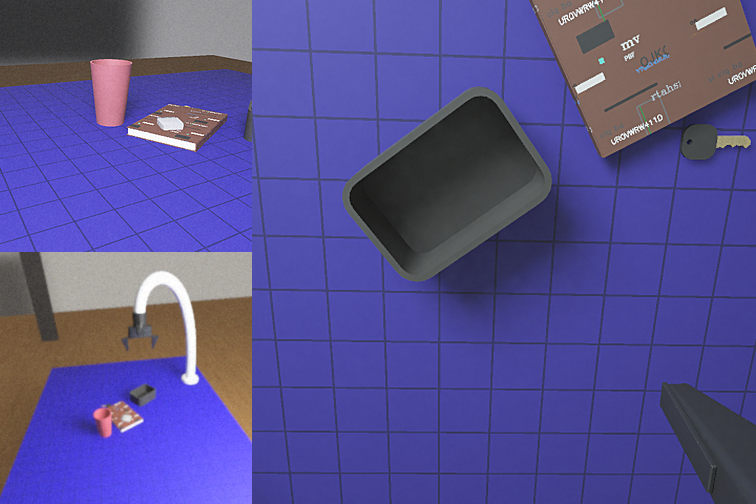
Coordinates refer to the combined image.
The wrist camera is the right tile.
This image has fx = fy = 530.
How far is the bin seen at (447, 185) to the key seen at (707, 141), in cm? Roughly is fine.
about 19 centimetres
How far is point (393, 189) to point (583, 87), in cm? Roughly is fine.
about 15 centimetres
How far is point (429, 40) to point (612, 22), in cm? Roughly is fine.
about 12 centimetres
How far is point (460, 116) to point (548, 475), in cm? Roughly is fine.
about 32 centimetres
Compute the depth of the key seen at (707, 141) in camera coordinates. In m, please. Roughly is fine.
about 0.39 metres
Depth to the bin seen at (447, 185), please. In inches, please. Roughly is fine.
about 15 inches
